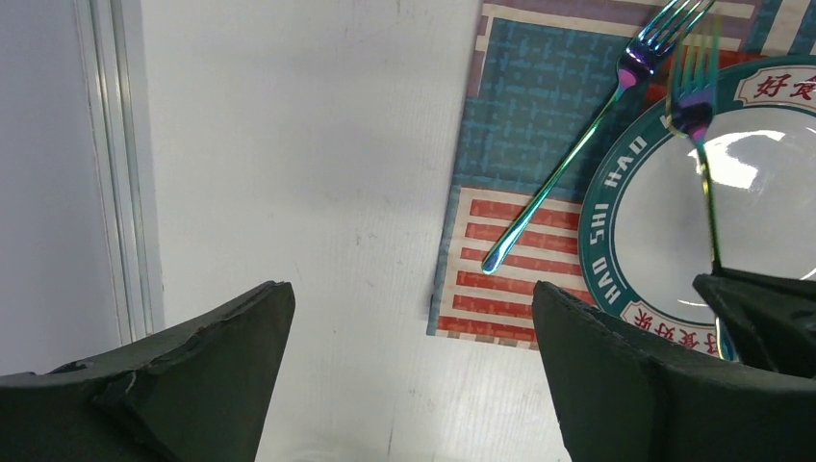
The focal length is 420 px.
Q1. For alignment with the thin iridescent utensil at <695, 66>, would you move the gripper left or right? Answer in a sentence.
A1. From the hand's current position, the thin iridescent utensil at <695, 66> is to the right.

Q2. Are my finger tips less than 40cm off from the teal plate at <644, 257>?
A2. yes

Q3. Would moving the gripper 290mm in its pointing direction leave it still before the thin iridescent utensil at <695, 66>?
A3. no

